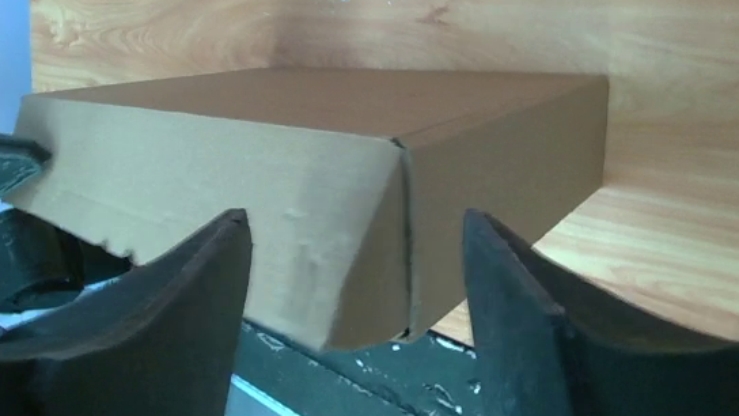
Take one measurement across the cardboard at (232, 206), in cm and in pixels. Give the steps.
Real size ≈ 28.0 cm
Opposite edges: (11, 201), (565, 214)
Size in the image = √((565 - 11)² + (214 - 201)²) = 554 px
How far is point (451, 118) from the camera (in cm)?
18.5
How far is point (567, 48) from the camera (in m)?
0.311
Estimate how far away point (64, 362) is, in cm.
5.5
